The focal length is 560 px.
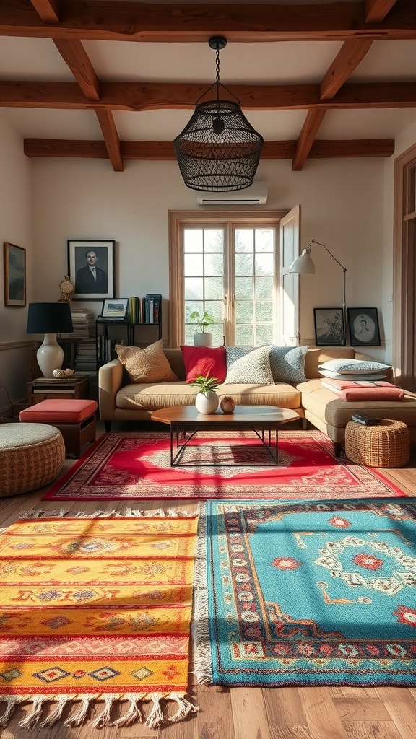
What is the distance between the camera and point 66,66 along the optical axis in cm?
470

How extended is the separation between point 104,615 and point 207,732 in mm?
641

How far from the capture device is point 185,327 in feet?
22.3

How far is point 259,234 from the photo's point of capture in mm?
6773

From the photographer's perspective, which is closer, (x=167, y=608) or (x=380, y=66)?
(x=167, y=608)

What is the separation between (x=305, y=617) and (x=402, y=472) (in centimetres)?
213

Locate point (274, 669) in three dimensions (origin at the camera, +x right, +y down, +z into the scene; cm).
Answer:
(20, 89, 168)

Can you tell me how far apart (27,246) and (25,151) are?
104cm

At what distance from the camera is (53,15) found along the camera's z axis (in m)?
3.62

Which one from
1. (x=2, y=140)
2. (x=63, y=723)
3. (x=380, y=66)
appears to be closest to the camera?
(x=63, y=723)

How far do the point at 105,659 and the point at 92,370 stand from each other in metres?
4.75

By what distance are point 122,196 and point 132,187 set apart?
160 mm

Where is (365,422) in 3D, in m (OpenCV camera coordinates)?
(1.09, 0.37, 3.90)

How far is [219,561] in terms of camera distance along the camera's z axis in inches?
95.6

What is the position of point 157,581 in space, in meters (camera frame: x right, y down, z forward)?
(-0.20, 0.84, 2.25)

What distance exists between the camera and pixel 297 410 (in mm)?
5121

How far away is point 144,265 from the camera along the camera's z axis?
661 cm

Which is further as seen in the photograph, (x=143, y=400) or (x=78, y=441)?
(x=143, y=400)

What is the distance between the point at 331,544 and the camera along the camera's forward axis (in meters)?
2.57

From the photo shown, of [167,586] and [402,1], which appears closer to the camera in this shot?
[167,586]

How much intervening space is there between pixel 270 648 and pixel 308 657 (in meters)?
0.12

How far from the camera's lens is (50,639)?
1841 millimetres

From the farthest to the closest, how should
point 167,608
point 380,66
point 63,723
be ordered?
point 380,66 → point 167,608 → point 63,723
